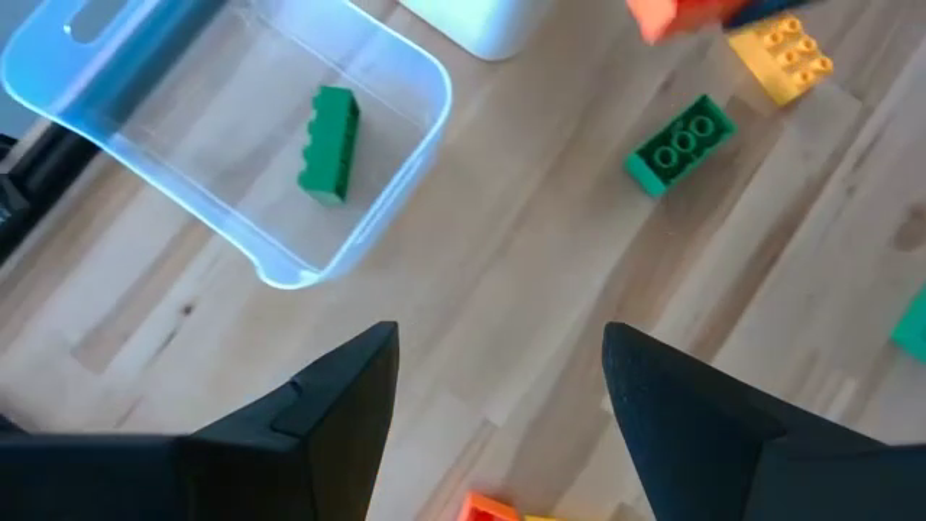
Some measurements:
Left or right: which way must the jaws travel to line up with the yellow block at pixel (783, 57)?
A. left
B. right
B
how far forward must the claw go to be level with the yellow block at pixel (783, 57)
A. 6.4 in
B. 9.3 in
B
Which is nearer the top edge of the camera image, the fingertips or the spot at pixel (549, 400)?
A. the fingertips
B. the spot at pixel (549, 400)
A
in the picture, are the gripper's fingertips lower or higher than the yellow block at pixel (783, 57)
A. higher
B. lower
B
